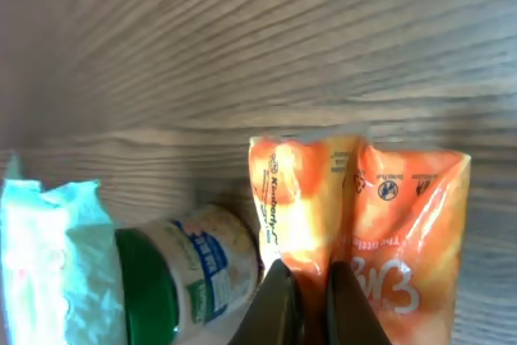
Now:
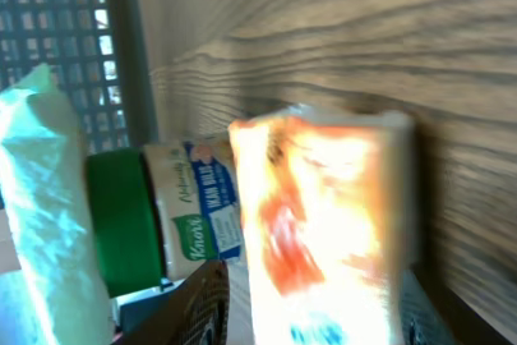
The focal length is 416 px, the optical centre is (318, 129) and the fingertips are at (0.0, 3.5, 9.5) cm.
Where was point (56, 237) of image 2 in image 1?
[97, 317]
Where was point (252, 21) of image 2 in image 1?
[214, 115]
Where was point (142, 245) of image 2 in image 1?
[164, 314]
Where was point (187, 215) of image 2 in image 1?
[196, 281]
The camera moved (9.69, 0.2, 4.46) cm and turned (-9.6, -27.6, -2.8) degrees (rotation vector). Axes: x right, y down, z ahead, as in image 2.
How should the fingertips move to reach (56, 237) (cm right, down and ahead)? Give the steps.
Match in image 1: (97, 317)
Lens distortion: small
Without the rotation = (97, 317) rotated by (9.6, 27.6, 2.8) degrees = (315, 216)
Parallax in x = 315 - 56 = 259 px
Pixels from centre = 315 - 318 = -3 px
Depth = (focal length * move right - pixels from centre * move ahead) / parallax = (416 * 9.69 - (-3) * 4.46) / 259 = (4031.04 - (-13.38)) / 259 = 4044.42 / 259 = 15.6 cm
Right of the camera = (x - centre x) * depth / focal length = (56 - 318) * 15.6 / 416 = -9.8 cm
Down from the camera = (y - centre y) * depth / focal length = (237 - 129) * 15.6 / 416 = 4.0 cm
From the fingertips = (right, down, depth) - fingertips = (-9.8, 4.0, 15.6) - (0.0, 3.5, 9.5) = (-9.8, 0.5, 6.1) cm
Would the fingertips close on that exact spot? no
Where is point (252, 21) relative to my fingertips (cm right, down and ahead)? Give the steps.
Match in image 1: (214, 115)
Lens distortion: small
Without the rotation = (214, 115) rotated by (9.6, 27.6, 2.8) degrees = (421, 43)
Parallax in x = 421 - 252 = 169 px
Pixels from centre = 421 - 318 = 103 px
Depth = (focal length * move right - pixels from centre * move ahead) / parallax = (416 * 9.69 - 103 * 4.46) / 169 = (4031.04 - 459.38) / 169 = 3571.66 / 169 = 21.1 cm
Right of the camera = (x - centre x) * depth / focal length = (252 - 318) * 21.1 / 416 = -3.3 cm
Down from the camera = (y - centre y) * depth / focal length = (21 - 129) * 21.1 / 416 = -5.5 cm
From the fingertips = (right, down, depth) - fingertips = (-3.3, -5.5, 21.1) - (0.0, 3.5, 9.5) = (-3.3, -9.0, 11.6) cm
Would the fingertips close on that exact spot? no
